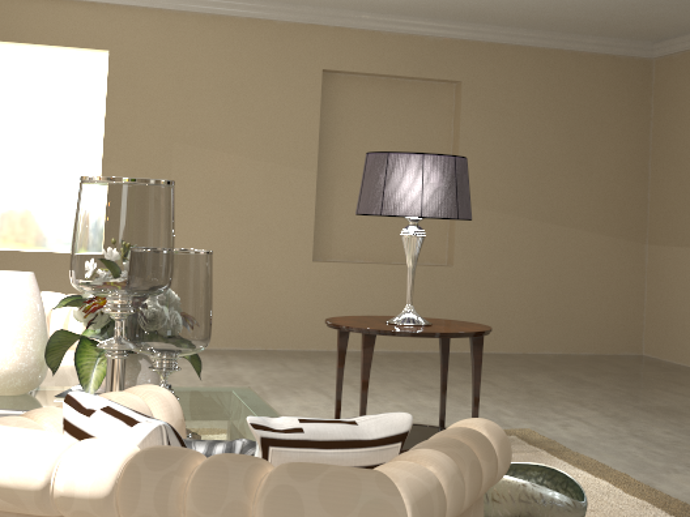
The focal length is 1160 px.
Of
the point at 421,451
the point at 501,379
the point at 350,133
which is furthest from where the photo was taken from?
the point at 350,133

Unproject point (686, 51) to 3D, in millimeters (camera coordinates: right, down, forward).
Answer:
(2465, -1488, 8139)

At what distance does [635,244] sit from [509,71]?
5.37ft

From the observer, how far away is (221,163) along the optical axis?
25.7ft

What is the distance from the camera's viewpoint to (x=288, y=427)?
6.20ft

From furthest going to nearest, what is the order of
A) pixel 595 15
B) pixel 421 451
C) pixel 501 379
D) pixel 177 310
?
pixel 595 15
pixel 501 379
pixel 177 310
pixel 421 451

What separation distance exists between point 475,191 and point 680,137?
154 cm

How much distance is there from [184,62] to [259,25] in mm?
570

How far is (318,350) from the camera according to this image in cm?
807

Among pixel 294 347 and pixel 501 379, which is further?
pixel 294 347

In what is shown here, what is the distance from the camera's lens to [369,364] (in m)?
4.45

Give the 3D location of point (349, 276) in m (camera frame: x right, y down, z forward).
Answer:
(0.03, 0.12, 8.09)

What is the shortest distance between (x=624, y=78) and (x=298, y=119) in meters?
2.52

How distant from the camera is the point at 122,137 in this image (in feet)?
25.2

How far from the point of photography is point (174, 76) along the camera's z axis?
774cm

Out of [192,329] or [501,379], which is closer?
[192,329]

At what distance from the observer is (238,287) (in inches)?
311

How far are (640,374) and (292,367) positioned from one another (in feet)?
7.47

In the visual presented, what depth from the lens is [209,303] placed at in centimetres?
313

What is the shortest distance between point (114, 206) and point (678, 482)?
8.36 ft

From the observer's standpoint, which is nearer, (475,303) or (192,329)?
(192,329)

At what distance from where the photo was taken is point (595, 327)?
857 cm

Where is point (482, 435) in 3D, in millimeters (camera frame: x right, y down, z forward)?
(251, 320, 2127)
